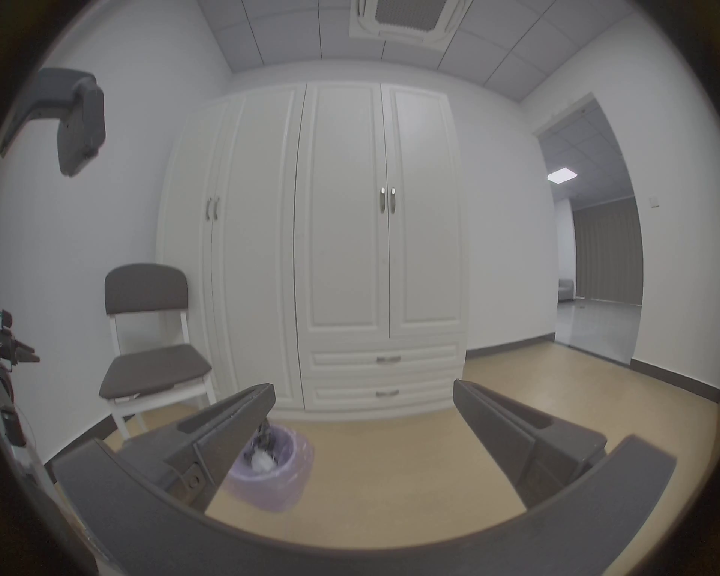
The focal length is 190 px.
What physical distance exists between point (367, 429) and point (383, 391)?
0.20 meters

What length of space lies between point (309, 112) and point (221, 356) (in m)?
1.25

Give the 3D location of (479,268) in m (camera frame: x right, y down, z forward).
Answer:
(0.965, -0.163, 1.418)

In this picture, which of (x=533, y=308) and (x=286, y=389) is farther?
(x=533, y=308)

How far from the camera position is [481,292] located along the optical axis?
1.44m

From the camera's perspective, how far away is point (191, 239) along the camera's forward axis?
0.72m

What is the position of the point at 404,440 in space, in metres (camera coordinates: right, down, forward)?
(0.197, 0.668, 0.715)

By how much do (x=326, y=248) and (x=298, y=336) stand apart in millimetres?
394

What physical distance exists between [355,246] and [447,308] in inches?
19.79

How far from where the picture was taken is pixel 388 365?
0.84 meters

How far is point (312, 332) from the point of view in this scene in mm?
805

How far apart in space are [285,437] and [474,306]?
5.033 ft

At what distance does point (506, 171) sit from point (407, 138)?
136.9 centimetres

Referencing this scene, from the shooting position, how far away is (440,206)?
80.9 centimetres

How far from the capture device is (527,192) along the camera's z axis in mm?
1423

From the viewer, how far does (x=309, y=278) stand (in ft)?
2.58

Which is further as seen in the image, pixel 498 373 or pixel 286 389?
pixel 498 373

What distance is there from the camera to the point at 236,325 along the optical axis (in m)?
0.78

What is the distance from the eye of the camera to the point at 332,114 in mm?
737

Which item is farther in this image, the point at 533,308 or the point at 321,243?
the point at 533,308

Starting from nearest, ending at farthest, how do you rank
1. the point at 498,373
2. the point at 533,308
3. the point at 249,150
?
the point at 249,150, the point at 498,373, the point at 533,308

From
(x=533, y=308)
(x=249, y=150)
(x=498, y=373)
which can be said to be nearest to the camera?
(x=249, y=150)

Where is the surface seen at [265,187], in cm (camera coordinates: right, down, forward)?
(-41.4, -44.5, 74.2)
